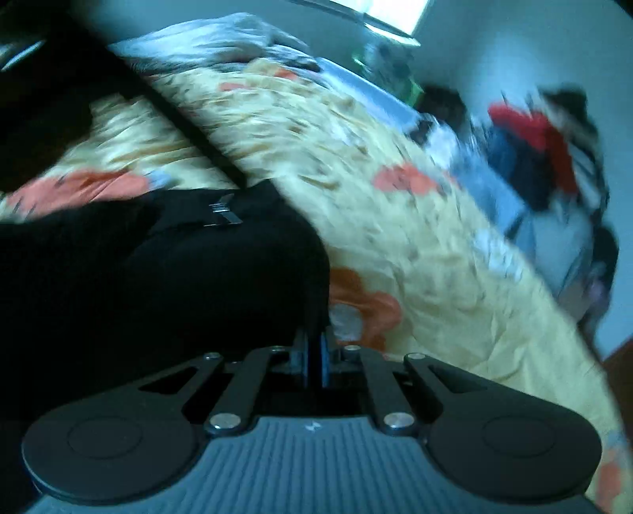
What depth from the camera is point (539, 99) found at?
47.59 inches

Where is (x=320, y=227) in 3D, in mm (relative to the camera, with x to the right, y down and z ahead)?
(6, -37, 281)

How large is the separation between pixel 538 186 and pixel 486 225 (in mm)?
1193

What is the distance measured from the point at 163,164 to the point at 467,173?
29.12 inches

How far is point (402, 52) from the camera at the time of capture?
1.65 meters

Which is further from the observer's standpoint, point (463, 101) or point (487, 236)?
point (463, 101)

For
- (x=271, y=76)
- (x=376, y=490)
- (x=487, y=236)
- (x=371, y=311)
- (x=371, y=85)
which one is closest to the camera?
(x=376, y=490)

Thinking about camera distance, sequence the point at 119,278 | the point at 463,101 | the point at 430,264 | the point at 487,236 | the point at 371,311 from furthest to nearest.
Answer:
1. the point at 463,101
2. the point at 487,236
3. the point at 430,264
4. the point at 371,311
5. the point at 119,278

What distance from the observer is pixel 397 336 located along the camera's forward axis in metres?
0.22

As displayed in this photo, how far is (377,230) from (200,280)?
20.3cm

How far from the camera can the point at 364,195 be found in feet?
1.17

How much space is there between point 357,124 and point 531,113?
157.4 centimetres

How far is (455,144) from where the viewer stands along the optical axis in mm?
660

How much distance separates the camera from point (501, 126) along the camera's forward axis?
1.29 metres

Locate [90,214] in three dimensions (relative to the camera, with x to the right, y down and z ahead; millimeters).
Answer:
(-155, -36, 158)

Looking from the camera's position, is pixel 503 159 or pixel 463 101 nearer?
pixel 503 159

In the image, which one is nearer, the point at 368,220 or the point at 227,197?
the point at 227,197

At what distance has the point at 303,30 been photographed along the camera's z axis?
61.53 inches

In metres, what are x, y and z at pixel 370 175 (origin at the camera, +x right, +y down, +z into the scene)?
(0.079, -0.130, 0.402)

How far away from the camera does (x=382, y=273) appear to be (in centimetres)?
26.3

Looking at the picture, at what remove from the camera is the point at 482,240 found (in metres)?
0.39

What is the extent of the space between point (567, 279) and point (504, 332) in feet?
5.04

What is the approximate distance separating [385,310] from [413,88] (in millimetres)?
2152
